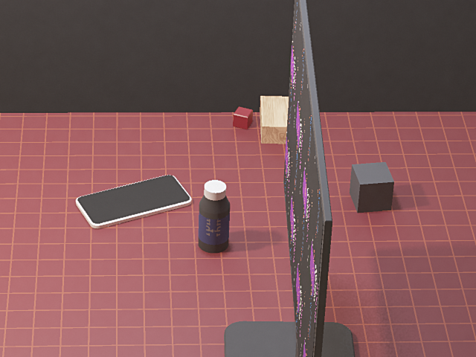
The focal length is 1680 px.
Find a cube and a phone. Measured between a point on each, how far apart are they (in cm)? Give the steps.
Cube: pixel (242, 117), depth ≈ 262.4 cm
Phone: pixel (133, 201), depth ≈ 245.4 cm
Offset across the image ≈ 20.5 cm
Depth offset = 262.4 - 245.4 = 17.0 cm
Distance = √(offset across the image² + depth offset²) = √(20.5² + 17.0²) = 26.6 cm
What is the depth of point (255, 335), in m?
2.216
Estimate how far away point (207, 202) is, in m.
2.335
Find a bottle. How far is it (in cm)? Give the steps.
Pixel: (214, 218)
Edge pixels: (212, 253), (215, 180)
Size in the image = √((215 - 212)² + (253 - 180)²) = 73 px
Physical size ≈ 10.7 cm
Depth = focal length × physical size / size in the image = 1680 × 10.7 / 73 = 246.2 cm
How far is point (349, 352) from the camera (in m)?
2.195
